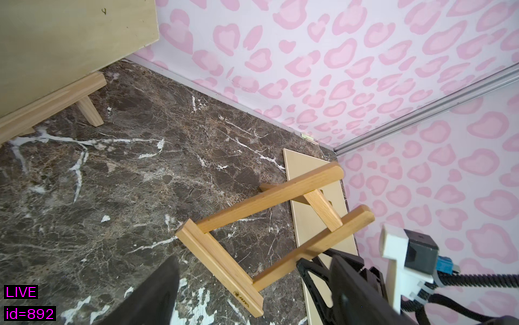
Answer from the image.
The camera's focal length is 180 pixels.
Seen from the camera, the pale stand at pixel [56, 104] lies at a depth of 20.7 cm.
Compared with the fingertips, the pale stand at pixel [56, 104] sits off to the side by 22.5 cm to the left.
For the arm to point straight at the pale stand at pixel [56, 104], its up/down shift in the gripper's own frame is 5.0 cm up.
